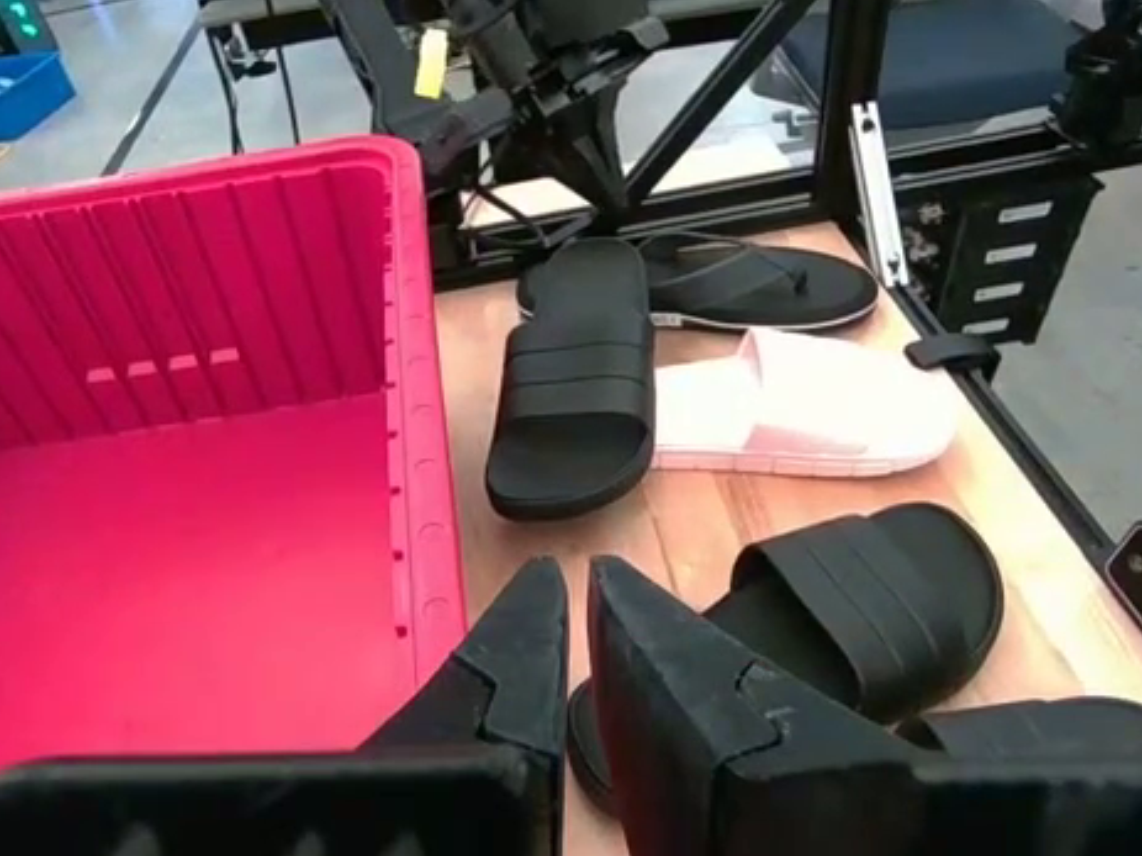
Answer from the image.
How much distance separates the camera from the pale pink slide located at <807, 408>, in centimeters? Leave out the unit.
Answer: 50.0
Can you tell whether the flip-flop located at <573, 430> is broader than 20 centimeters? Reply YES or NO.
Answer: NO
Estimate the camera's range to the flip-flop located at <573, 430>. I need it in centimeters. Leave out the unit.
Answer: 50.6
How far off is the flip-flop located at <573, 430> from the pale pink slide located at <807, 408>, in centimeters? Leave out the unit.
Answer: 14.8
